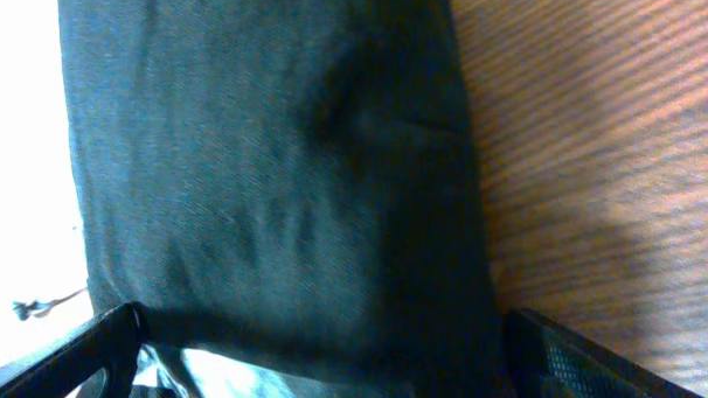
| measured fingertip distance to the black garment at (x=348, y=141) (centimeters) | 5 |
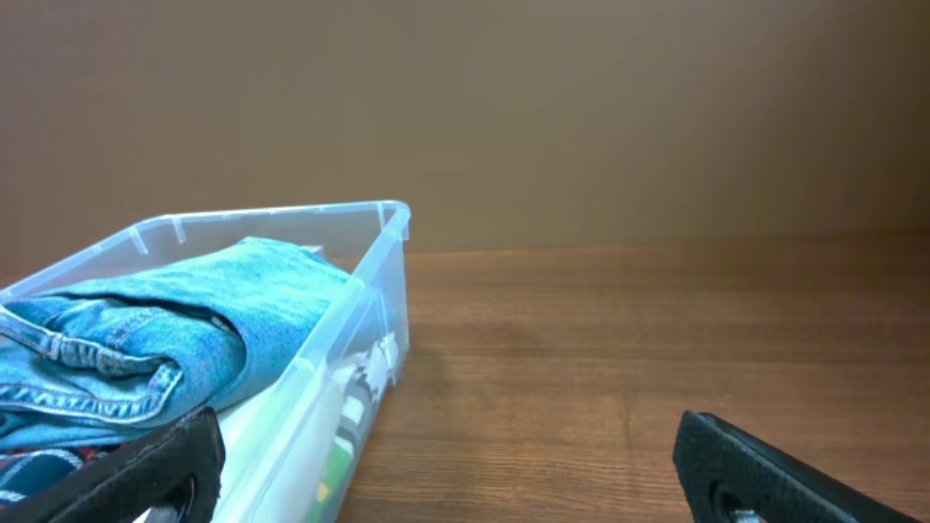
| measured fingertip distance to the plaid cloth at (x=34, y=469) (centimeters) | 24 |
